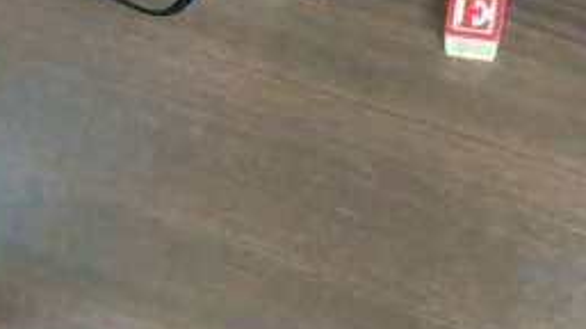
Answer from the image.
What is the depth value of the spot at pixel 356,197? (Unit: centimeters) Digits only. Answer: 43.9
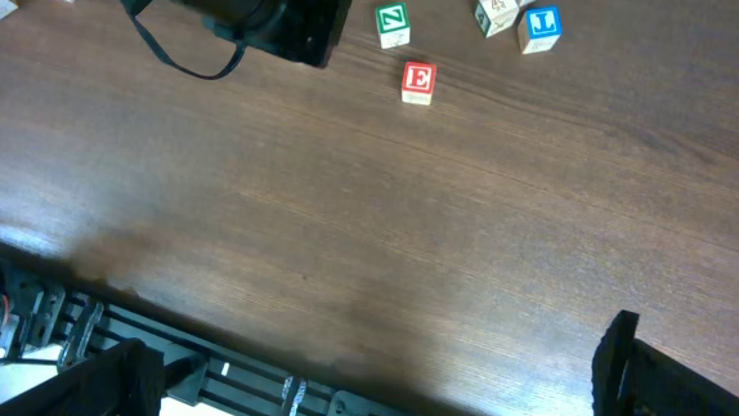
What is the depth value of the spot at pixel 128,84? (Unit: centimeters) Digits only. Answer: 47.2
